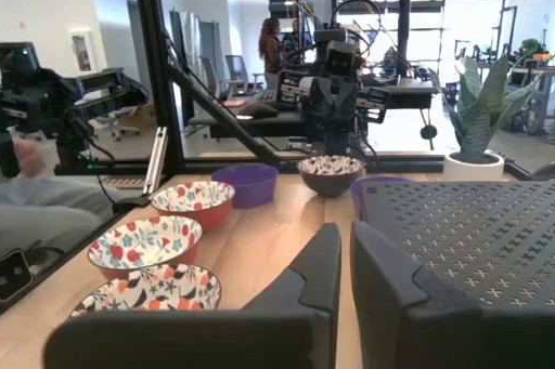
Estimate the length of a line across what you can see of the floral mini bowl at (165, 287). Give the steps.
Actual size ≈ 11.1 cm
Opposite edges: (91, 292), (220, 285)
Size in the image = sqrt((220 - 91)^2 + (292 - 285)^2) = 129 px
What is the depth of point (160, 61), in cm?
70.6
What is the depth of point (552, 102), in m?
4.255
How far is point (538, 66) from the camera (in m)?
4.251
